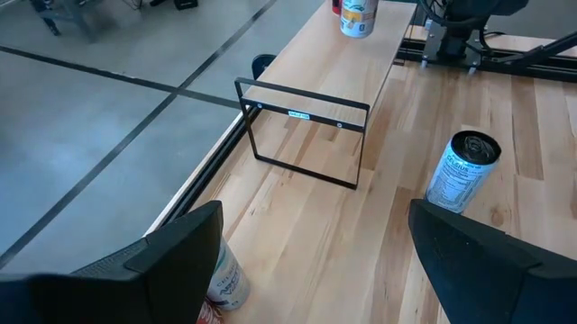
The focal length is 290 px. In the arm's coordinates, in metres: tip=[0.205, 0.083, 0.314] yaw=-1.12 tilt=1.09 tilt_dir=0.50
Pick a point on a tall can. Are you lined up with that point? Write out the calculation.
Tall can: at (229, 287)
Where the gripper would land if it went straight down: below the image
Gap right in the image ≈ -0.113 m
Gap up in the image ≈ 0.066 m
Image right, in the arm's axes = (cos(yaw), sin(yaw)) = (cos(-1.12), sin(-1.12)) = (0.436, -0.900)
Image up, in the arm's axes = (-sin(yaw), cos(yaw)) = (0.900, 0.436)
Move = gap right × image right + gap up × image up = -0.113 × (0.436, -0.900) + 0.066 × (0.900, 0.436) = (0.010, 0.130) m
Target = tip + move = (0.205, 0.083) + (0.010, 0.130) = (0.215, 0.213) m
Length of the move = √(0.010² + 0.130²) = 0.130 m
Lined up (within 0.02 m)? 0.130 ≥ 0.02, so no
